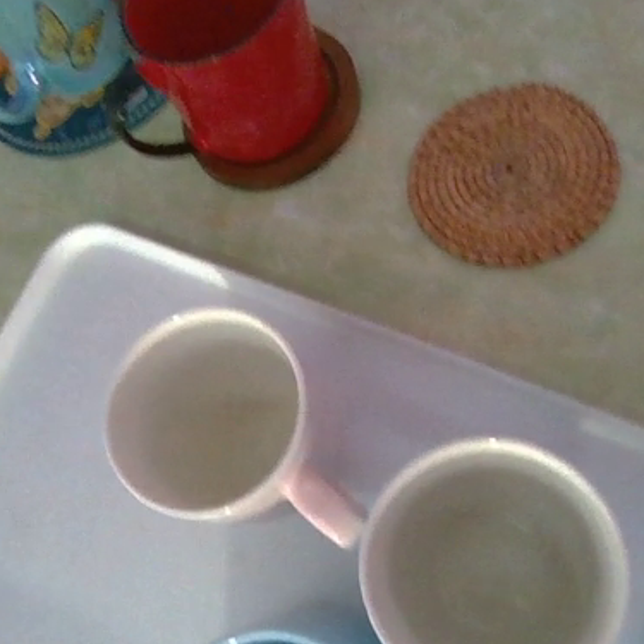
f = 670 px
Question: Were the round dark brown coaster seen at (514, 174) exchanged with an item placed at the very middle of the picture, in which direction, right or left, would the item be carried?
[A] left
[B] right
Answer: B

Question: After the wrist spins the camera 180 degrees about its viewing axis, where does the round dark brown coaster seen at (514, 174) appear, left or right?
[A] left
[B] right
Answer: A

